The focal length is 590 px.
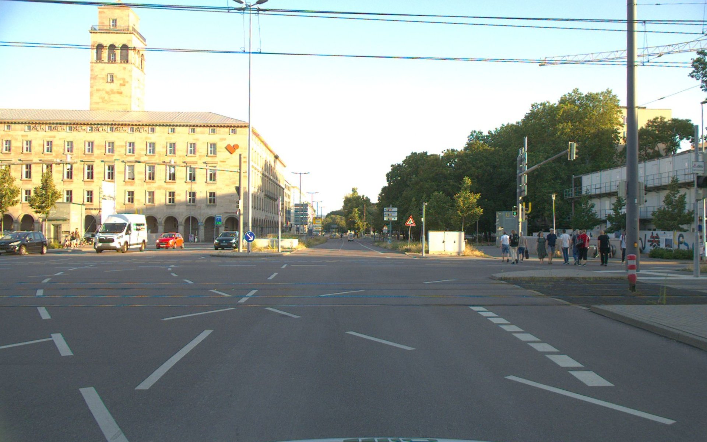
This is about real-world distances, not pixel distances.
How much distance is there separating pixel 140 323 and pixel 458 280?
10176mm

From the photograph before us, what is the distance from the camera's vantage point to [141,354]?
22.5 ft

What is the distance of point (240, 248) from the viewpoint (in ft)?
129

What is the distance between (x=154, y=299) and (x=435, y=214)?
4803 cm

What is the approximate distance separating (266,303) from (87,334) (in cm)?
396

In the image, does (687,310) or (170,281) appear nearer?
(687,310)

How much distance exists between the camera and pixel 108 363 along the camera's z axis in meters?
6.39

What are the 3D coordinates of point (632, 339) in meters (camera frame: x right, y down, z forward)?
(3.60, 1.54, 7.85)

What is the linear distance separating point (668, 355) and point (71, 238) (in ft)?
206

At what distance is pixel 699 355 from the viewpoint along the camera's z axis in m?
6.80

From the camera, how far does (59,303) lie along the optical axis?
11.5 m

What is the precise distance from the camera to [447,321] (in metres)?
9.36

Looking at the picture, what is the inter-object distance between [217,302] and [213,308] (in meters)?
0.61

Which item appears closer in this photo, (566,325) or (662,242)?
(566,325)

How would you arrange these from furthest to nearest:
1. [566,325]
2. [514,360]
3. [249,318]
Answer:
[249,318] > [566,325] > [514,360]

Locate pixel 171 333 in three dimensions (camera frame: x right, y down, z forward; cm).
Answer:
(-262, 153, 826)

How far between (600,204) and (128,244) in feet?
169

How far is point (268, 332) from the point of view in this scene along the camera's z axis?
8424 millimetres

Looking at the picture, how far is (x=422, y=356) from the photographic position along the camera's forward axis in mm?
6835

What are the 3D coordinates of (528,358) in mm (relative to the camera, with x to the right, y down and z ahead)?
(1883, 1504, 6633)

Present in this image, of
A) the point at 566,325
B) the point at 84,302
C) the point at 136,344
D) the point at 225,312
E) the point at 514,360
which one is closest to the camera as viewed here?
the point at 514,360

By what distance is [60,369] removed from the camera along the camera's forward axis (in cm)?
620

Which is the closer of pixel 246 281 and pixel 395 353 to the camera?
pixel 395 353
